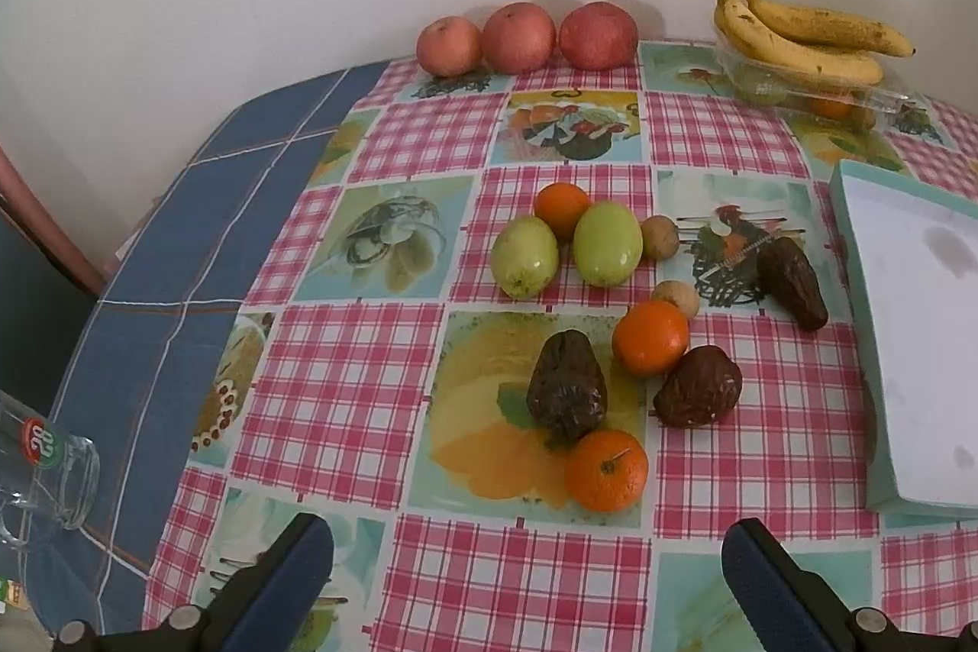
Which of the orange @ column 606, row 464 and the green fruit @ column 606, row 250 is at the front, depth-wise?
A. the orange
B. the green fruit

A

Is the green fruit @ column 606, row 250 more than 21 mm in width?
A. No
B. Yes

B

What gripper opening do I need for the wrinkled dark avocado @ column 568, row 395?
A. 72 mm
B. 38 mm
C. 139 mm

B

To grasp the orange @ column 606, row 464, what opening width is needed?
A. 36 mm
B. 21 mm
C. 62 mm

A

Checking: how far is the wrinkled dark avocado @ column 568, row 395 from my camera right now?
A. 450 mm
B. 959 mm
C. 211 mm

C

